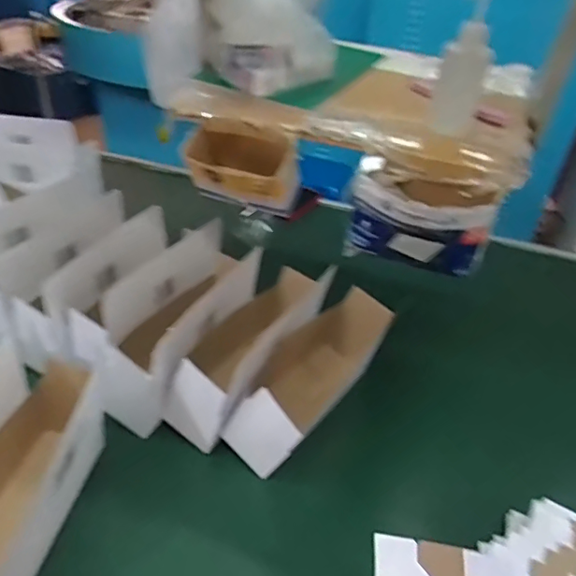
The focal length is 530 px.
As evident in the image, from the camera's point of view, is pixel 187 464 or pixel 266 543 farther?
pixel 187 464

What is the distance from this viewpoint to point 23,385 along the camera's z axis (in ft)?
2.267

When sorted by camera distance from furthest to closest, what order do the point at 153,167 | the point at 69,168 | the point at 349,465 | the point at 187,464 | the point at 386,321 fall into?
the point at 153,167, the point at 69,168, the point at 349,465, the point at 386,321, the point at 187,464

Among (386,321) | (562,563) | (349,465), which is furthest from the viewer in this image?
(349,465)

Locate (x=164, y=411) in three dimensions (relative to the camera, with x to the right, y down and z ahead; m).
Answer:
(-0.186, 0.187, 0.784)

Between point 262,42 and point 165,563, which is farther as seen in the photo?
point 262,42

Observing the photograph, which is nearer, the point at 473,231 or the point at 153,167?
the point at 473,231

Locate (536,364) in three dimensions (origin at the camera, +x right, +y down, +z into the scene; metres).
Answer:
(0.629, 0.194, 1.362)

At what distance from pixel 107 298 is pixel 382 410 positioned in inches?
21.79

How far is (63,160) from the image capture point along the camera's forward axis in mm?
1215

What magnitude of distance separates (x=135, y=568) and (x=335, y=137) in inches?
24.08

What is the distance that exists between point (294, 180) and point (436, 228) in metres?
0.205

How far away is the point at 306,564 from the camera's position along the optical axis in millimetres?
682

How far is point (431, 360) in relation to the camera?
3.307 ft

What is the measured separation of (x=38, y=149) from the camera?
124.3 cm

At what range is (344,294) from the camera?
89.5 cm

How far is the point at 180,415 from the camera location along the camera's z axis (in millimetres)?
759

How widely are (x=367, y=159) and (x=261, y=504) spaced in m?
0.493

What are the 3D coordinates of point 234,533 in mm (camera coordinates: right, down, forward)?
(-72, 331, 702)

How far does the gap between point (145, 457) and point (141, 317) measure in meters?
0.209

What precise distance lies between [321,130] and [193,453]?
1.629 ft

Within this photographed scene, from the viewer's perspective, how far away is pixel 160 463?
76.5 cm

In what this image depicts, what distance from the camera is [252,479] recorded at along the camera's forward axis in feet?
2.492
